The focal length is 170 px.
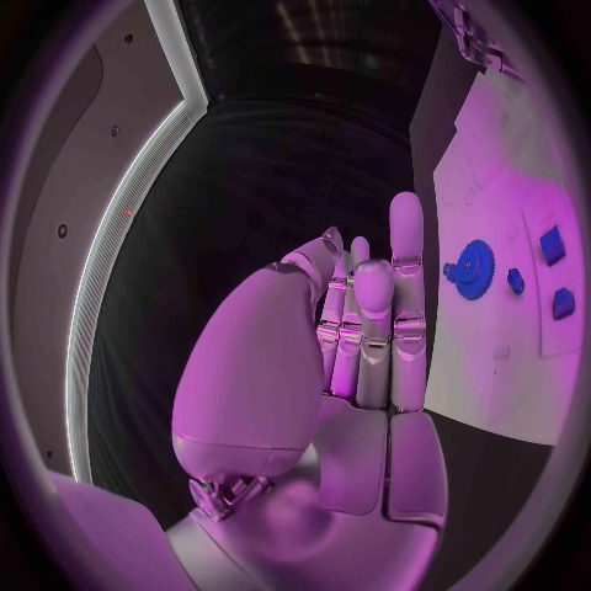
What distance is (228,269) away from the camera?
62.7 centimetres

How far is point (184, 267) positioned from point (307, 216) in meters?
0.58

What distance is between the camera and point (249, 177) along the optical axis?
28.36 inches

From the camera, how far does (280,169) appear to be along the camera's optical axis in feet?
2.32

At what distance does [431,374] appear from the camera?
189mm

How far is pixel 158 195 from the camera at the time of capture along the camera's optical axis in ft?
2.72

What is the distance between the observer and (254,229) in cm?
64.9

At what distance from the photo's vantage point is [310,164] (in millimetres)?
694

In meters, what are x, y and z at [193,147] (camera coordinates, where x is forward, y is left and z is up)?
(0.888, 0.752, 0.862)

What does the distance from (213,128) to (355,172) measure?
1.06 m

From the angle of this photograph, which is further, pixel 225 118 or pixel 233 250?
pixel 225 118

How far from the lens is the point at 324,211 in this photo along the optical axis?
0.63 m

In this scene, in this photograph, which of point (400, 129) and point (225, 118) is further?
point (225, 118)

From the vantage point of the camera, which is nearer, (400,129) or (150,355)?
(150,355)

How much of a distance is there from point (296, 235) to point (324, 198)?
0.595 feet

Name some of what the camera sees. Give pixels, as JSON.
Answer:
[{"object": "gear", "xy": [470, 265]}]

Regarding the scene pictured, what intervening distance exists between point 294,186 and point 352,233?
30.3 cm

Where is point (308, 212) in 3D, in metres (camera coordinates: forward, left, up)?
(0.635, -0.042, 0.266)
